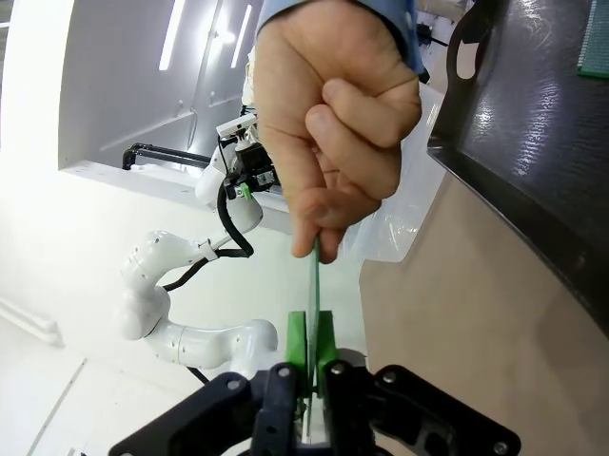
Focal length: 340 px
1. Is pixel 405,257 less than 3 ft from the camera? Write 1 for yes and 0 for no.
1
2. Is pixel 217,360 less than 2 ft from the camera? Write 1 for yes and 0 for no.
0
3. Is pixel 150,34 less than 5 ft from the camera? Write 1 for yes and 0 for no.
0
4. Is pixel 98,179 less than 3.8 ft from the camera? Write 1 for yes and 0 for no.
0
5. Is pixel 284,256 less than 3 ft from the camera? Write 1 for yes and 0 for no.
0
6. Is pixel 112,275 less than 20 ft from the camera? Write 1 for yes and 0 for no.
1
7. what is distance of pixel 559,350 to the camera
0.6 ft.
